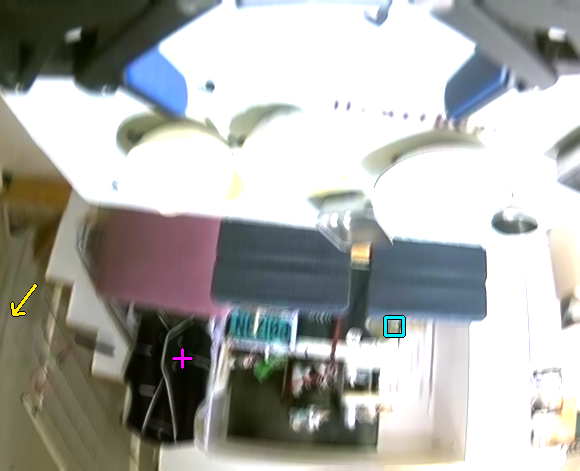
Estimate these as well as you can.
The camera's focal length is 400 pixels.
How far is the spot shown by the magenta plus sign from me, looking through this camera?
Approximately 6.5 ft
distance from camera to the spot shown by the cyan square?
Approximately 7.3 ft
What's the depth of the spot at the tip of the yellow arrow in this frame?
Approximately 7.0 ft
